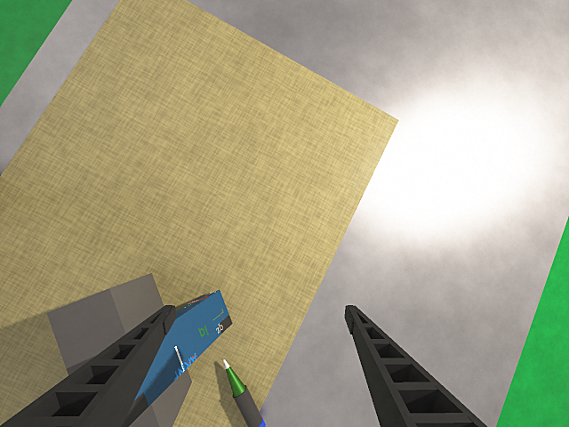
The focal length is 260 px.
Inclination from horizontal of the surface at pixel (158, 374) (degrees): 65
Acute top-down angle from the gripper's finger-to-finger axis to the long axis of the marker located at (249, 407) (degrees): 62
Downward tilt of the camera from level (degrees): 82
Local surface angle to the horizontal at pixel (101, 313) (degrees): 0
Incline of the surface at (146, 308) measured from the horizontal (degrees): 90
